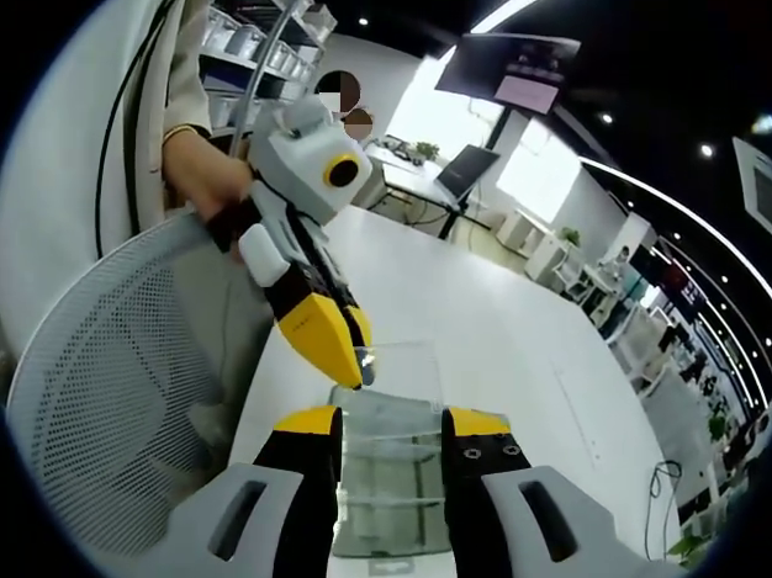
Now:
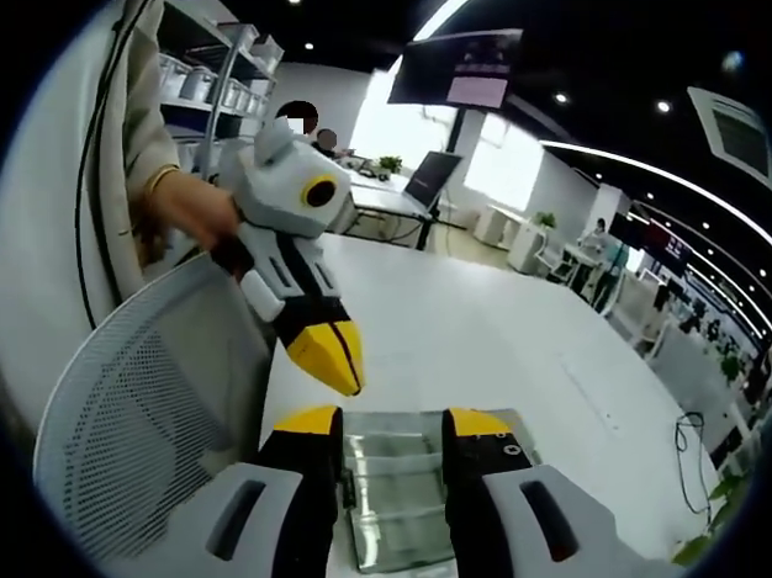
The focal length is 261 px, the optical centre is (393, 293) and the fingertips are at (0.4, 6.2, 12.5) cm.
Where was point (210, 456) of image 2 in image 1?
[200, 411]
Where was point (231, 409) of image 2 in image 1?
[226, 360]
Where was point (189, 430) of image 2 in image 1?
[180, 377]
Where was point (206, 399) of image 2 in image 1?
[202, 346]
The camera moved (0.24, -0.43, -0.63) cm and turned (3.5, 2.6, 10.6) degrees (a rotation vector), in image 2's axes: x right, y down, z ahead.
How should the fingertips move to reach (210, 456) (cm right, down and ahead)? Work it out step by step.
In image 1: (200, 411)
Lens distortion: too large to triangulate
Depth ~ 16.1 cm
Right of the camera ~ -16.9 cm
Down from the camera ~ 15.2 cm
Offset = (right, down, depth) - fingertips = (-16.9, 15.2, 16.1) - (0.4, 6.2, 12.5) = (-17.3, 9.0, 3.6) cm
Between the fingers? no
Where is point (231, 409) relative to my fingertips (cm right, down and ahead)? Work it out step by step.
In image 1: (226, 360)
Lens distortion: too large to triangulate
Depth ~ 22.0 cm
Right of the camera ~ -17.3 cm
Down from the camera ~ 12.5 cm
Offset = (right, down, depth) - fingertips = (-17.3, 12.5, 22.0) - (0.4, 6.2, 12.5) = (-17.7, 6.3, 9.5) cm
Between the fingers? no
